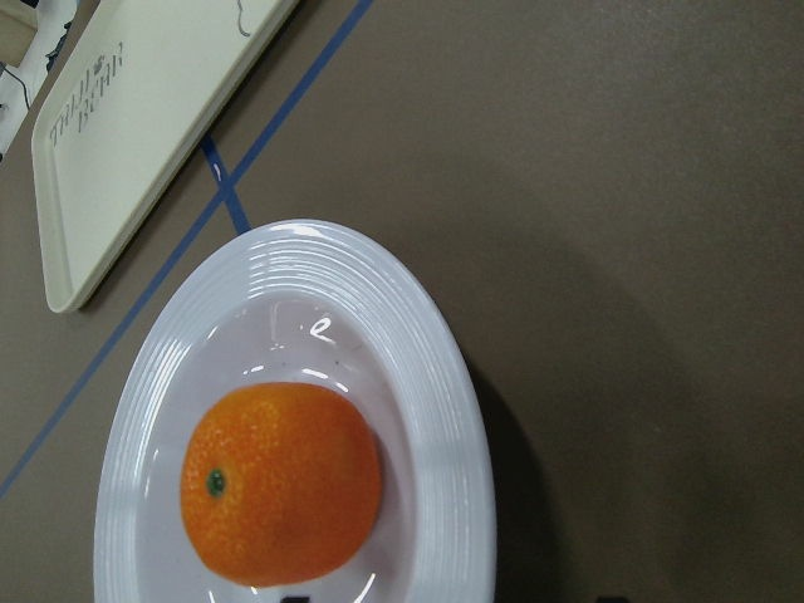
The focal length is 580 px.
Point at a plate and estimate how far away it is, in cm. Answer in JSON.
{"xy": [303, 300], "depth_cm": 21.4}
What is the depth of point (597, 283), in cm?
18.2
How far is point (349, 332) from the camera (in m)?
0.203
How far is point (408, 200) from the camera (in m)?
0.241
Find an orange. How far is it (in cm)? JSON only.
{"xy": [280, 471], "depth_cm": 16.6}
